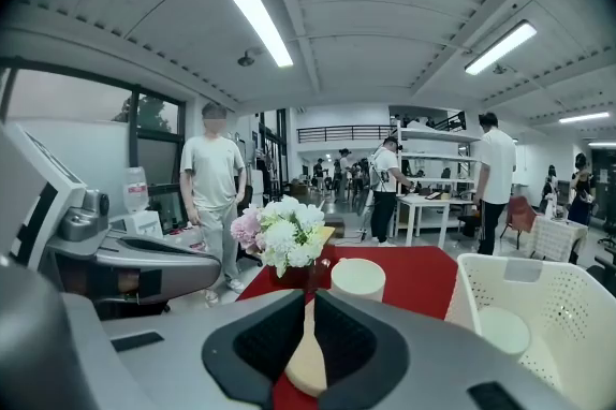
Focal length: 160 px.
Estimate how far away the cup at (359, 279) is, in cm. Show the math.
Physical size ≈ 7.8 cm
Opposite edges: (330, 277), (384, 281)
Size in the image = sqrt((384 - 330)^2 + (281 - 277)^2) = 54 px
Depth = focal length * physical size / size in the image = 160 * 7.8 / 54 = 23.1 cm
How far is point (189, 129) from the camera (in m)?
2.182
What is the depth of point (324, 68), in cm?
215.7
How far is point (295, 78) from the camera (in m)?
2.468
